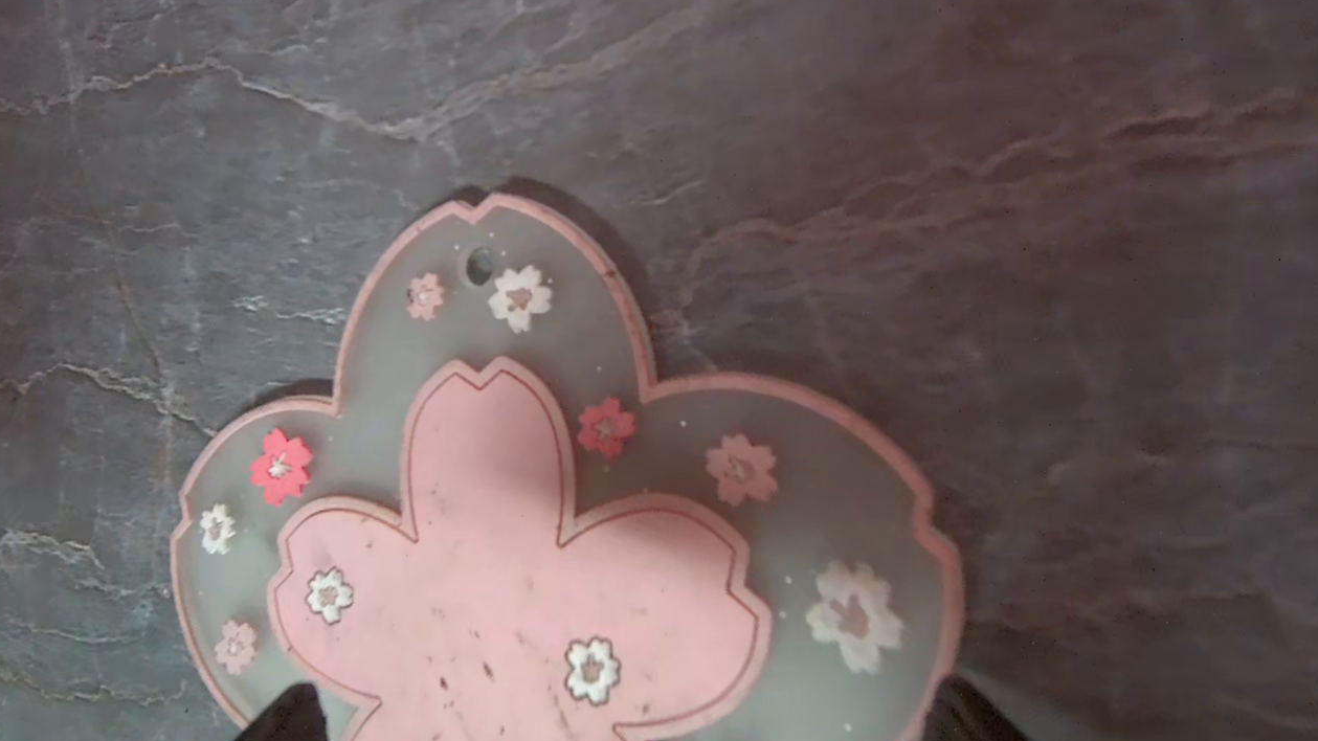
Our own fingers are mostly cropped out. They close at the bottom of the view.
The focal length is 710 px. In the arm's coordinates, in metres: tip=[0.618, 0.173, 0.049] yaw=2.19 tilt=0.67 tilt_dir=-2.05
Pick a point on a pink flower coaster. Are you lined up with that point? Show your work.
Pink flower coaster: pixel (559, 621)
Where the gripper would land, going straight down: (668, 673)
Offset right in the image ≈ -0.020 m
Offset up in the image ≈ 0.007 m
Image right, in the arm's axes = (cos(yaw), sin(yaw)) = (cos(2.19), sin(2.19)) = (-0.580, 0.814)
Image up, in the arm's axes = (-sin(yaw), cos(yaw)) = (-0.814, -0.580)
Move = offset right × image right + offset up × image up = -0.020 × (-0.580, 0.814) + 0.007 × (-0.814, -0.580) = (0.006, -0.020) m
Target = tip + move = (0.618, 0.173) + (0.006, -0.020) = (0.624, 0.153) m
Length of the move = √(0.006² + (-0.020)²) = 0.021 m
Lined up (within 0.02 m)? 0.021 ≥ 0.02, so no
